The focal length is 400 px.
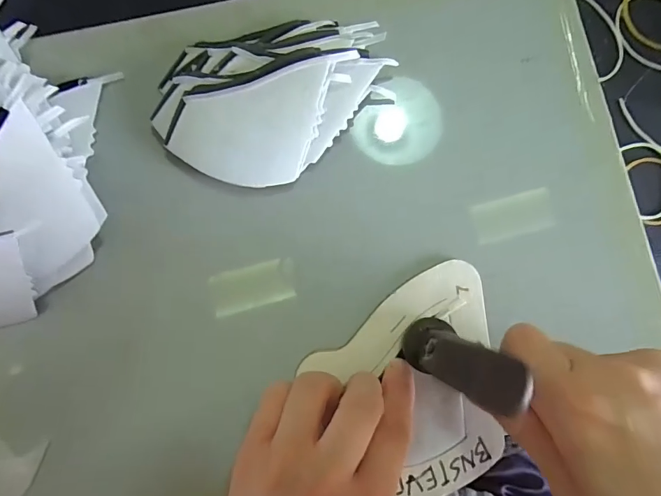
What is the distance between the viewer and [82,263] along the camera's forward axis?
0.735 ft

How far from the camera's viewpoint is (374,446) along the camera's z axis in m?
0.180

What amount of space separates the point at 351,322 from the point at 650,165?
0.226 meters

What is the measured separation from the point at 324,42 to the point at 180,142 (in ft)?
0.328

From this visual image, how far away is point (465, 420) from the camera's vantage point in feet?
0.742

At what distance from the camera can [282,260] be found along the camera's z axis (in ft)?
0.784

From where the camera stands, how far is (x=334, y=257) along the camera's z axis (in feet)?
0.784

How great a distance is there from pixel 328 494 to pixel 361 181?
0.161 meters

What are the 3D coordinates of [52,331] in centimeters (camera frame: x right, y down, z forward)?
(-15.6, 4.7, 22.6)

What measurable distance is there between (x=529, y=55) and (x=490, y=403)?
0.217 metres

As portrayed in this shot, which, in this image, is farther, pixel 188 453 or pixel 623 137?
pixel 623 137

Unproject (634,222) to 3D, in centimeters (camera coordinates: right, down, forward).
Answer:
(18.3, -1.5, 24.2)

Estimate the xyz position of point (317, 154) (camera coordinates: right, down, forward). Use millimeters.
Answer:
(-7, -54, 231)

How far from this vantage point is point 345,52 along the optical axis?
22.3cm

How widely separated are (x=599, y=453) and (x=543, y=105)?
193 mm

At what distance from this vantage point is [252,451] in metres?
0.186

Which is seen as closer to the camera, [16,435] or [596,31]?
[16,435]

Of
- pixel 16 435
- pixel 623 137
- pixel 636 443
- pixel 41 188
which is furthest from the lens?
pixel 623 137

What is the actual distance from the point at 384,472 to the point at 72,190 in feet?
0.649

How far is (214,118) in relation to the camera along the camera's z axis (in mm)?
219

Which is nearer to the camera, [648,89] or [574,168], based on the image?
[574,168]

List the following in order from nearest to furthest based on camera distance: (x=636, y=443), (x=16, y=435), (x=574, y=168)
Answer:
(x=636, y=443) < (x=16, y=435) < (x=574, y=168)

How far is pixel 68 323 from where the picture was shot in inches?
8.95
